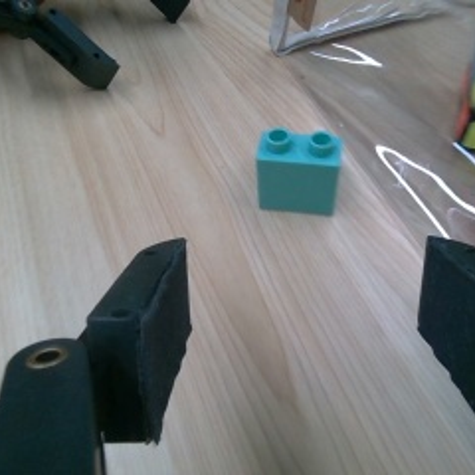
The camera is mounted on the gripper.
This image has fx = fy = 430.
Judging by the image, how wide do you think the teal block at (299, 159) is, in meters?

0.030

How far does the camera sit from the teal block at (299, 159), in meters?

0.159

